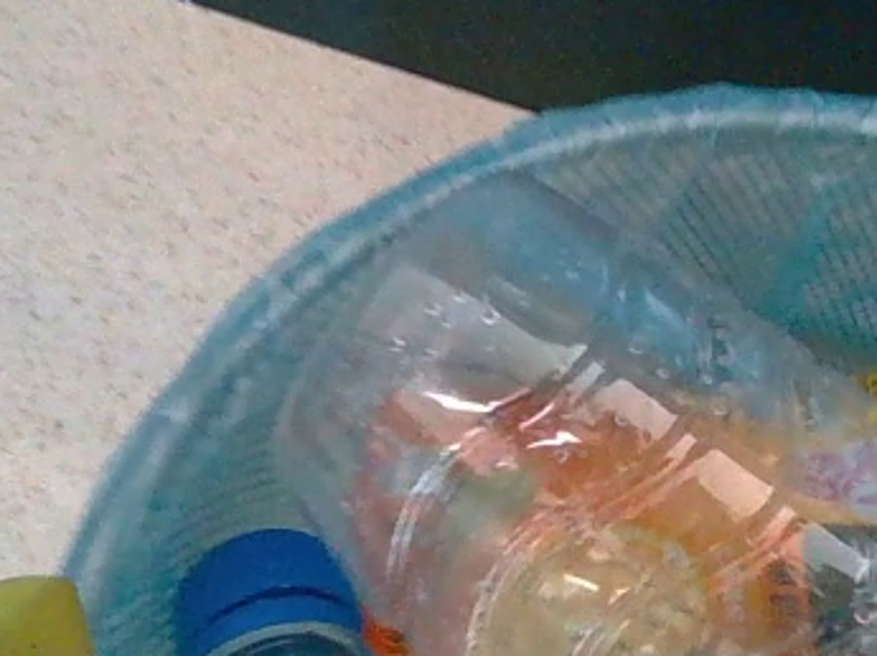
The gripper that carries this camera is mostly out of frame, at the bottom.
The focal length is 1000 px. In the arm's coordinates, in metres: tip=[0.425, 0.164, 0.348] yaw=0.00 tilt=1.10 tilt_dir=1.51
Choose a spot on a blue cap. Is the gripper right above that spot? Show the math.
Blue cap: pixel (263, 616)
Going straight down, the gripper lands: below the image
Gap right in the image ≈ -0.033 m
Gap up in the image ≈ 0.019 m
Image right, in the arm's axes = (cos(yaw), sin(yaw)) = (cos(0.00), sin(0.00)) = (1.000, 0.000)
Image up, in the arm's axes = (-sin(yaw), cos(yaw)) = (0.000, 1.000)
Move = gap right × image right + gap up × image up = -0.033 × (1.000, 0.000) + 0.019 × (0.000, 1.000) = (-0.033, 0.019) m
Goal = tip + move = (0.425, 0.164) + (-0.033, 0.019) = (0.392, 0.183) m
Distance to move = √((-0.033)² + 0.019²) = 0.038 m
Lined up (within 0.02 m)? 0.038 ≥ 0.02, so no
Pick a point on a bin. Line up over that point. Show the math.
Bin: pixel (456, 179)
Going straight down, the gripper lands: below the image
Gap right in the image ≈ -0.006 m
Gap up in the image ≈ 0.094 m
Image right, in the arm's axes = (cos(yaw), sin(yaw)) = (cos(0.00), sin(0.00)) = (1.000, 0.000)
Image up, in the arm's axes = (-sin(yaw), cos(yaw)) = (0.000, 1.000)
Move = gap right × image right + gap up × image up = -0.006 × (1.000, 0.000) + 0.094 × (0.000, 1.000) = (-0.006, 0.094) m
Goal = tip + move = (0.425, 0.164) + (-0.006, 0.094) = (0.419, 0.258) m
Distance to move = √((-0.006)² + 0.094²) = 0.094 m
Lined up already (within 0.02 m)? 0.094 ≥ 0.02, so no
